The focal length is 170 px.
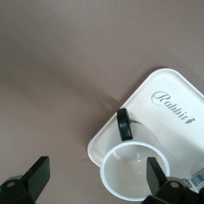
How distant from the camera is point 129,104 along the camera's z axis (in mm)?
289

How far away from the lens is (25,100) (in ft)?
1.023

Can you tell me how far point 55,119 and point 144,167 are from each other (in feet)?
0.625

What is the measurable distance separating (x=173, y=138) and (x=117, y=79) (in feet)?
0.491

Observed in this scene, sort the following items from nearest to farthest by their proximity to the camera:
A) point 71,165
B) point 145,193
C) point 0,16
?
point 145,193
point 0,16
point 71,165

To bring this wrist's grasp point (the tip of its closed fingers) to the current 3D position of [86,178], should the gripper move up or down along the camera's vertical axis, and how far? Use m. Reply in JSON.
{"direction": "down", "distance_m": 0.095}

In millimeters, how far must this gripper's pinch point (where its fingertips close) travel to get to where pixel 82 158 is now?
177

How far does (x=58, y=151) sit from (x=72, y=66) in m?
0.171

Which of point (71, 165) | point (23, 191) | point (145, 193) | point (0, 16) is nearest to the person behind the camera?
point (23, 191)

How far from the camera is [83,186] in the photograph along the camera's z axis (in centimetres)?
34.6

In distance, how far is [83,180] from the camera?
34.2cm

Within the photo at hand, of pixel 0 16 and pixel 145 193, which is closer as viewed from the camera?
pixel 145 193

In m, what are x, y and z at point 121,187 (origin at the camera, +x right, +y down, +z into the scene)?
(0.029, 0.131, 0.247)

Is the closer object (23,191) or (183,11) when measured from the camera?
(23,191)

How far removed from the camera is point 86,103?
301 mm

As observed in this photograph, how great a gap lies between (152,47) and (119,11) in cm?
7.7

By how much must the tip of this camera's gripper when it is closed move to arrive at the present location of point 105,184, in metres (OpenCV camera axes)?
(0.010, 0.053, 0.069)

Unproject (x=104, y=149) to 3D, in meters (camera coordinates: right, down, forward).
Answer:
(0.005, 0.092, 0.316)

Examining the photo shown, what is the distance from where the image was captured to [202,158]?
29.9cm

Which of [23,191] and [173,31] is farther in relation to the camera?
[173,31]

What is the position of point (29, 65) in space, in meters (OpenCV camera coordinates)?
(-0.128, -0.063, 0.295)

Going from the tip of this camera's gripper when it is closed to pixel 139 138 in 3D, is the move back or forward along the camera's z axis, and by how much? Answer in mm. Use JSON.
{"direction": "forward", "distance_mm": 64}

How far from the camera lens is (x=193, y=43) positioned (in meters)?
0.257

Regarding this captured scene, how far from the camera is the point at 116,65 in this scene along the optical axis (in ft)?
0.915

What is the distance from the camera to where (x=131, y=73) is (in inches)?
11.00

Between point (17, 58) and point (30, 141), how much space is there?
0.159 meters

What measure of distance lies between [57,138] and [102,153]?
0.094 meters
